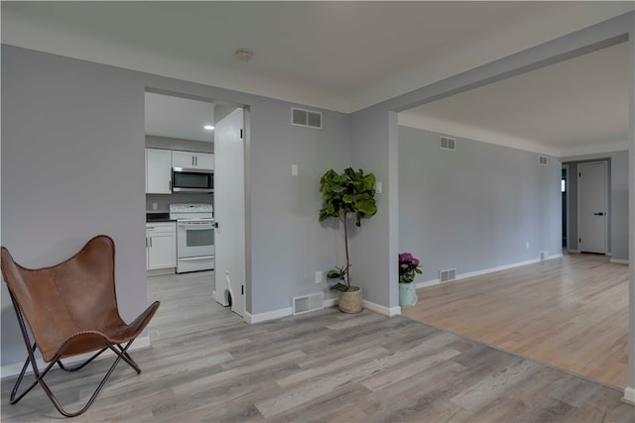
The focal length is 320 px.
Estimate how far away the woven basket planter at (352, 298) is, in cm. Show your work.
Endpoints: (350, 286), (350, 314)
Physical span: about 30.5 cm
Apparent span = 314 - 286 = 28 px
Depth = focal length * physical span / apparent span = 320 * 30.5 / 28 = 348.6 cm
